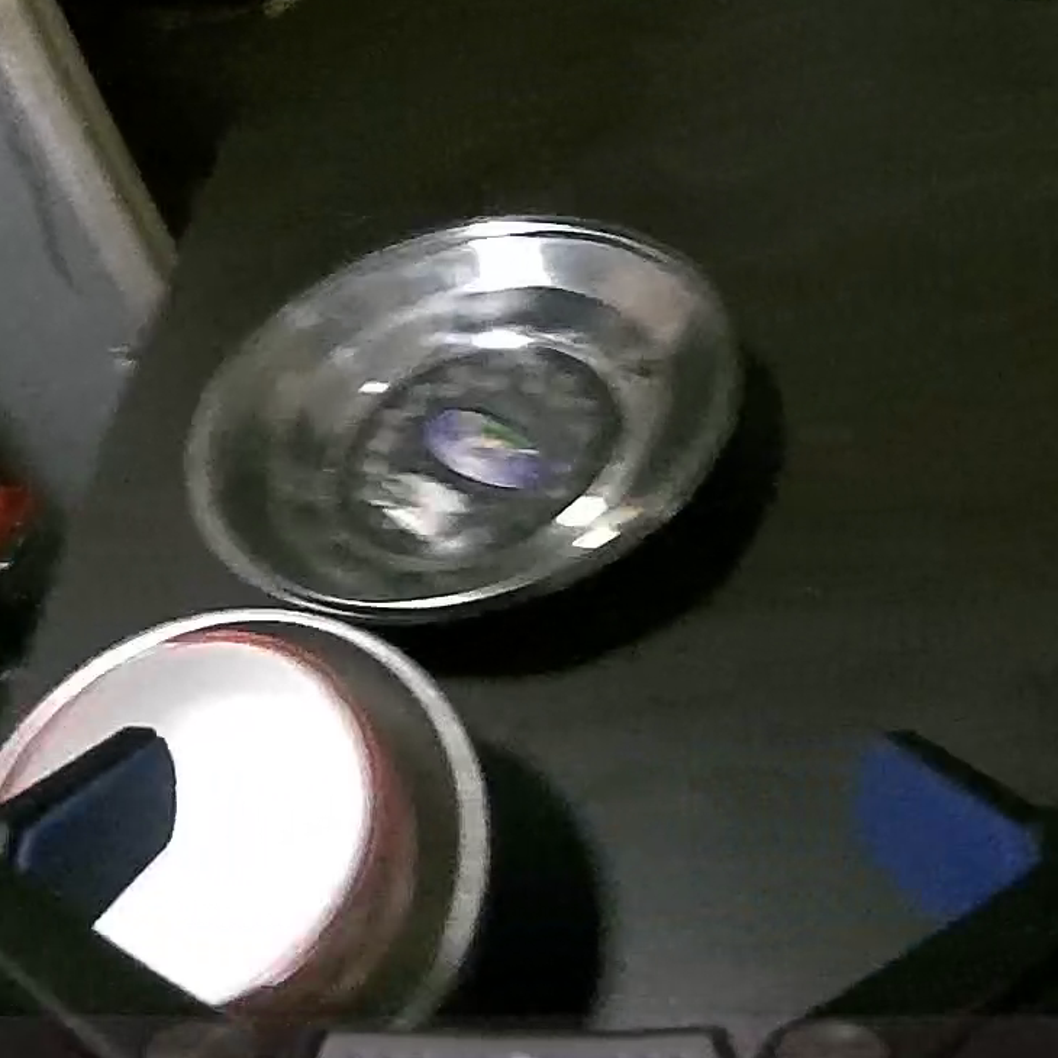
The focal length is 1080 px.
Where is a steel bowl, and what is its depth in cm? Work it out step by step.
Position in the image: (484, 406)
Endpoints: (191, 498), (733, 339)
Size in the image = √((733 − 191)² + (498 − 339)²) = 565 px
Physical size ≈ 16.1 cm
Distance from the camera = focal length × physical size ÷ size in the image = 1080 × 16.1 ÷ 565 = 30.8 cm
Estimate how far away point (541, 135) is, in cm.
46.0
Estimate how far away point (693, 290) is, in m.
0.309
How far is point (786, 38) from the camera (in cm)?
48.0
